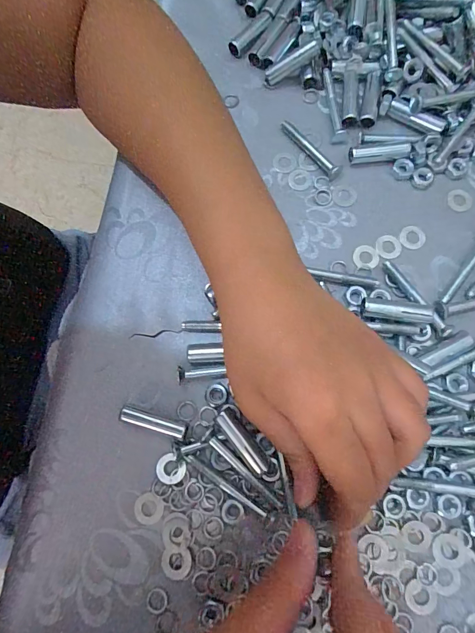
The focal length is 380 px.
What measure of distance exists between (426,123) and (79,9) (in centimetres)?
23.2

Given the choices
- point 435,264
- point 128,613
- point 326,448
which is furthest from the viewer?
point 435,264

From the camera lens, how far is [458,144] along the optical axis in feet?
0.825

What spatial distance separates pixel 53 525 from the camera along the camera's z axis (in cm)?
21.5

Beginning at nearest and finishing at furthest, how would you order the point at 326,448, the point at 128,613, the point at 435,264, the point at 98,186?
the point at 326,448 → the point at 128,613 → the point at 435,264 → the point at 98,186

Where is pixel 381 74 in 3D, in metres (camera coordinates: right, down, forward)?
(0.102, -0.172, 0.263)

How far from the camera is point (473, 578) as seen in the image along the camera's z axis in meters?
0.203

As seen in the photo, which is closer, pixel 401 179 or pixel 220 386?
pixel 220 386

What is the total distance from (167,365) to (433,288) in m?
0.175

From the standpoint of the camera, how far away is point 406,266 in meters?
0.242

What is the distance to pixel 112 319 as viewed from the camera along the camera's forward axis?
0.792ft

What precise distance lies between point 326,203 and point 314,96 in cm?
8.6

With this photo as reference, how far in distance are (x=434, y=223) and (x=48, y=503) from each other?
29.2 cm

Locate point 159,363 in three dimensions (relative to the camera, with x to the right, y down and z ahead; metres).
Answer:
(-0.048, 0.029, 0.234)

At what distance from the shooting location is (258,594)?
0.148 m

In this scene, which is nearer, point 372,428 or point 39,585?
point 372,428

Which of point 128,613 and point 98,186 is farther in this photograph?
point 98,186

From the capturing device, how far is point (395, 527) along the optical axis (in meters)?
0.207

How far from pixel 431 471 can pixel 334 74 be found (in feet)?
0.890

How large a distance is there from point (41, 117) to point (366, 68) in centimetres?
113.3

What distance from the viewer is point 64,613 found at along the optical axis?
205 mm

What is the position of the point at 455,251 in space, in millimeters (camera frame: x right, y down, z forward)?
(140, -42, 242)

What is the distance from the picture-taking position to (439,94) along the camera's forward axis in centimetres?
25.3
